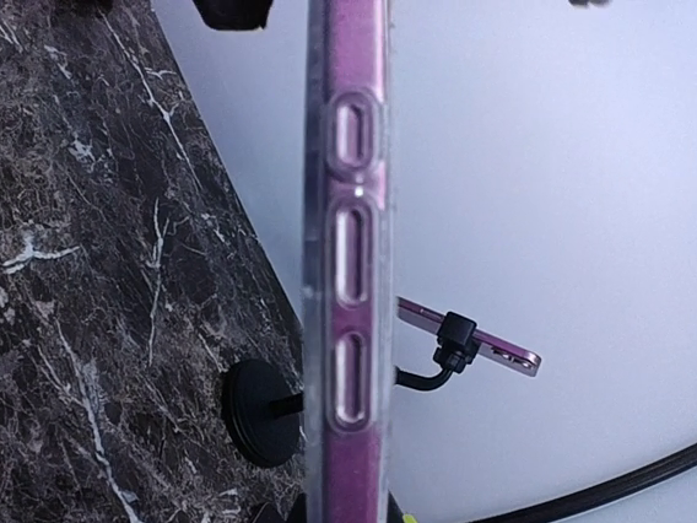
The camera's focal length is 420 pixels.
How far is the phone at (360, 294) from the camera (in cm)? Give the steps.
Real size ≈ 1.2 cm
Endpoints: (303, 294), (393, 294)
Size in the image = 393 - 303 = 90 px
Distance from the camera = focal length * real size / size in the image = 420 * 1.2 / 90 = 5.6 cm
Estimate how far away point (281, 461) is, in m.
0.393
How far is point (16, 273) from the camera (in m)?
0.216
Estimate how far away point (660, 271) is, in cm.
48.3
